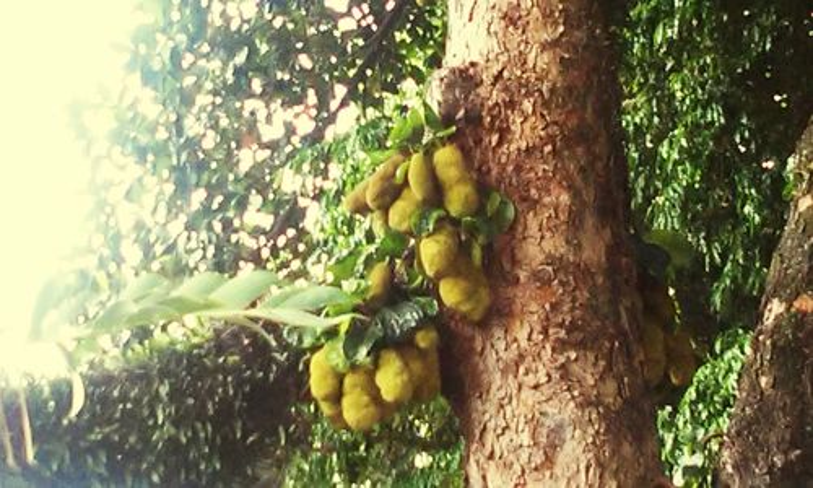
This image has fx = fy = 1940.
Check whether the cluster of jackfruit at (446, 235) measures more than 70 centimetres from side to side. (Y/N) N
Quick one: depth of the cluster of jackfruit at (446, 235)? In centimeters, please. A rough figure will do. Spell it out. four hundred eighty-two centimetres
